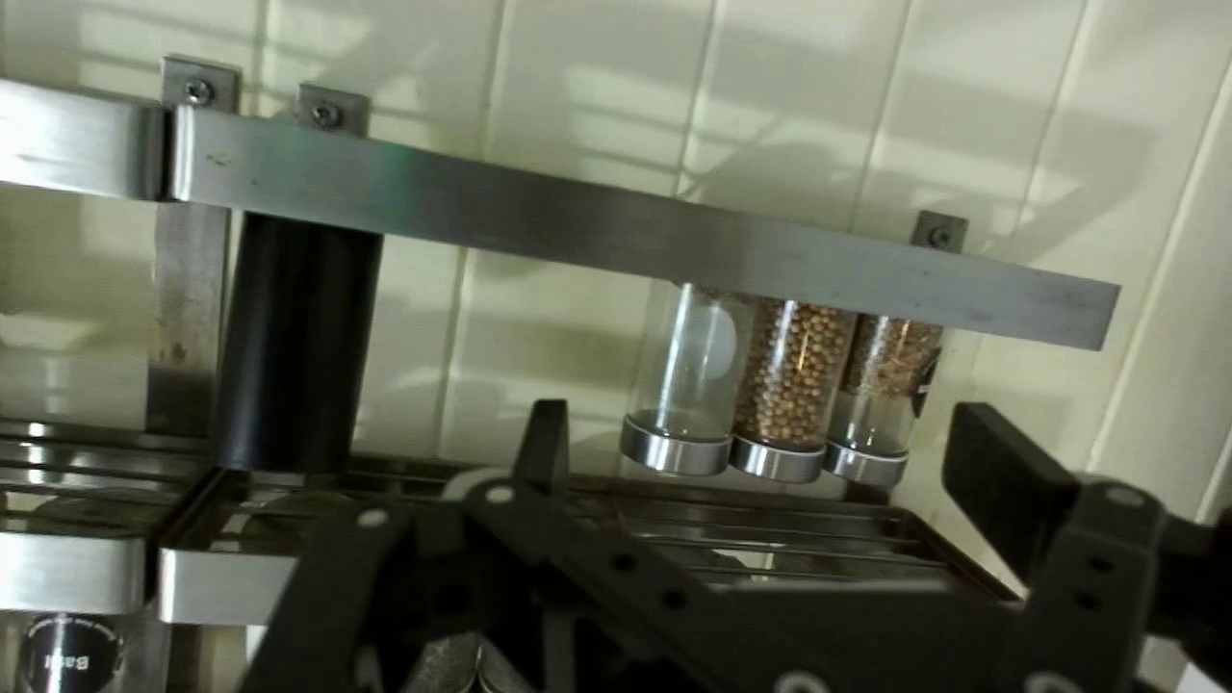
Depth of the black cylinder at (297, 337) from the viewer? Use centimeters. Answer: That's 20.3 centimeters.
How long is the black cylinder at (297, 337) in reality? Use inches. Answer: 2.8 inches or so.
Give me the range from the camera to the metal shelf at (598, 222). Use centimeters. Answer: About 21.1 centimeters from the camera.
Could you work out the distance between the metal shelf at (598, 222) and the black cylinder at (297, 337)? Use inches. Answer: Estimated: 3.7 inches.
